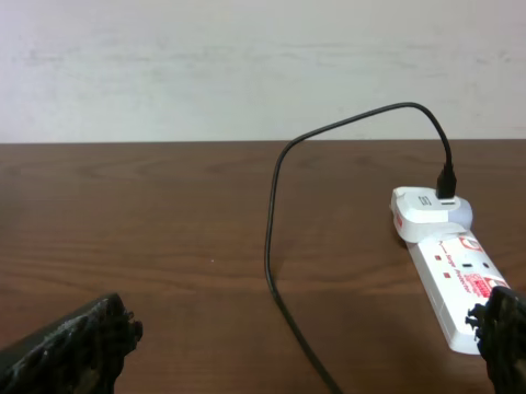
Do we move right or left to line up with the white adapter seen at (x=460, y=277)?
Right
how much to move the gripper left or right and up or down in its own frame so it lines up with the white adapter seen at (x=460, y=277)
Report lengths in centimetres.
13.4 cm to the right / 11.4 cm down
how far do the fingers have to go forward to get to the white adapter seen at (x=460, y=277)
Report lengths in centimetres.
16.9 cm
